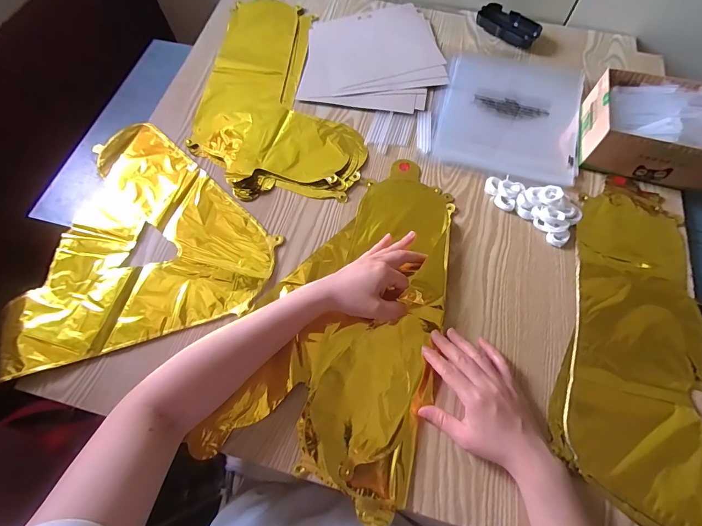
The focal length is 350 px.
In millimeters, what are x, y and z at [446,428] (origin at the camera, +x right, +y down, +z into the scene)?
(99, 173, 361)

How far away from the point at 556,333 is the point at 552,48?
0.519 m

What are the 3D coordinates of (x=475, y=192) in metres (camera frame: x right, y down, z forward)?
(0.179, -0.100, 0.499)

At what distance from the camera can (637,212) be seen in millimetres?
473

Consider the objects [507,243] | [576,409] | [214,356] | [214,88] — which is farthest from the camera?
[214,88]

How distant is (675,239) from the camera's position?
456mm

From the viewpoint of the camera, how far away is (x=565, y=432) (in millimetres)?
376

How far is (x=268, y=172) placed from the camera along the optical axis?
51.9cm

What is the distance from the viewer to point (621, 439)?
0.370m

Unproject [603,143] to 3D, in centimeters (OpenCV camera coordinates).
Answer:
(33.8, -15.9, 46.7)

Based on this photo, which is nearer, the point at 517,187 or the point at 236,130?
the point at 517,187

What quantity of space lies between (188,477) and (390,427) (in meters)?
0.930

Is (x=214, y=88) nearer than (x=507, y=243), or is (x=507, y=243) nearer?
(x=507, y=243)

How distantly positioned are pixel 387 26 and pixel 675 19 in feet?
1.616

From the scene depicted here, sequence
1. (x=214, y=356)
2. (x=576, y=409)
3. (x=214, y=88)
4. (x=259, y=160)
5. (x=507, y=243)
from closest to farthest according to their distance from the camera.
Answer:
(x=214, y=356) < (x=576, y=409) < (x=507, y=243) < (x=259, y=160) < (x=214, y=88)

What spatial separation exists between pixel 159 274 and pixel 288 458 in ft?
0.925

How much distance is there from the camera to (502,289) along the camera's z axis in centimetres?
44.4

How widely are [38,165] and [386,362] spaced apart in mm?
945

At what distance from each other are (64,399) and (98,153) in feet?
1.254

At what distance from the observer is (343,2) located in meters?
0.674

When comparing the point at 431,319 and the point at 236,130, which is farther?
the point at 236,130

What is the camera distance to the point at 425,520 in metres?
0.492

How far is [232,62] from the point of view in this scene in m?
0.624
